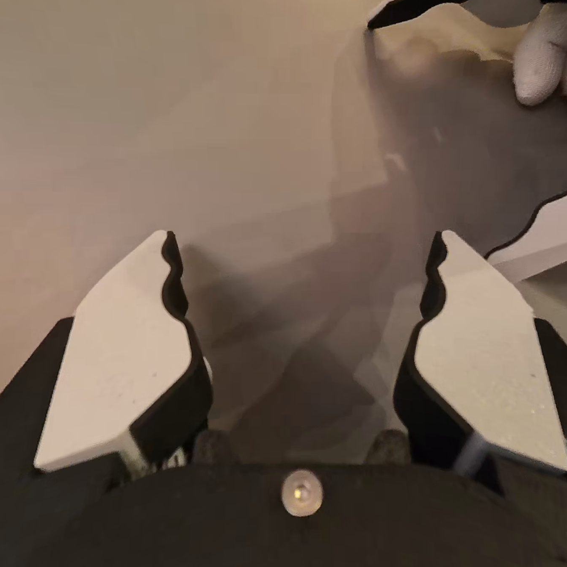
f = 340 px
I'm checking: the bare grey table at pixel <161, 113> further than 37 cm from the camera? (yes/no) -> no
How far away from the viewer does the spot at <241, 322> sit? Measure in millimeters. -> 146 mm
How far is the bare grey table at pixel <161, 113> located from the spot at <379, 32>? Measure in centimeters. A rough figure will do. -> 12 cm
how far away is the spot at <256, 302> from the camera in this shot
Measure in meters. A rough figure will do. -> 0.15 m
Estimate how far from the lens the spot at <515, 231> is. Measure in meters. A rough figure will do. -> 0.16 m
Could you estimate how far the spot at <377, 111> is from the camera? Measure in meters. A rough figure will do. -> 0.16 m
